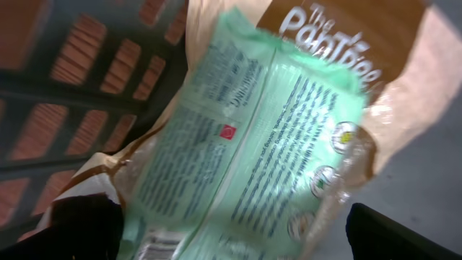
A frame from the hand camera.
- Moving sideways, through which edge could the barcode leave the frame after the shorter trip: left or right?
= left
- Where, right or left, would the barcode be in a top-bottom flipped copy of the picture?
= left
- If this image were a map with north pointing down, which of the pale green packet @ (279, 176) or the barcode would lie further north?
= the barcode
